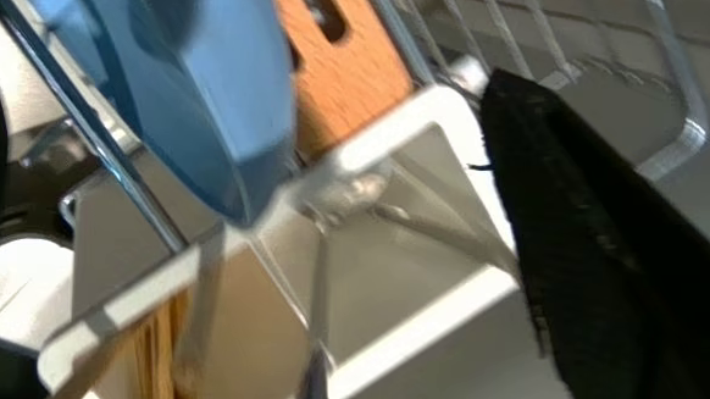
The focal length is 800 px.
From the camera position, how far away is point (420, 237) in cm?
30.4

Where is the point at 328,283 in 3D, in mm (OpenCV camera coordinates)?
(-11, 31, 302)

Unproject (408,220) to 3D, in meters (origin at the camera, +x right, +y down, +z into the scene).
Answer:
(0.018, 0.007, 0.312)

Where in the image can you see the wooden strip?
(315,15)

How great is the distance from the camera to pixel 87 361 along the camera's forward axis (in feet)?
0.80

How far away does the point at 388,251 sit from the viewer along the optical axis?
0.998 ft

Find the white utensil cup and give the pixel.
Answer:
(382, 361)

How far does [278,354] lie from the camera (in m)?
0.29

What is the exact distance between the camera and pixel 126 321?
0.25 meters

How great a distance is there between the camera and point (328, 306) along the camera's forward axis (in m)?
0.29

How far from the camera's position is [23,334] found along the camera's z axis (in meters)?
0.58

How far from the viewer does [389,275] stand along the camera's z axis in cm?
29.6
